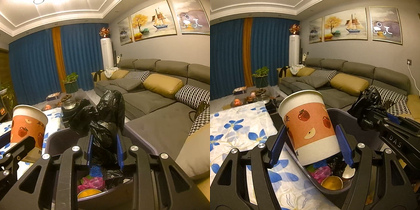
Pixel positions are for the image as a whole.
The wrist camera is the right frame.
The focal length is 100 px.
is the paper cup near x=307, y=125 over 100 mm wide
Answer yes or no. no
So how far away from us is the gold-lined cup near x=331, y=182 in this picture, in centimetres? About 23.0 cm.
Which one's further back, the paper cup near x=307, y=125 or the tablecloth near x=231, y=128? The tablecloth.
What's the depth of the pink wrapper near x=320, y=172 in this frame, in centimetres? Roughly 28.6 cm.
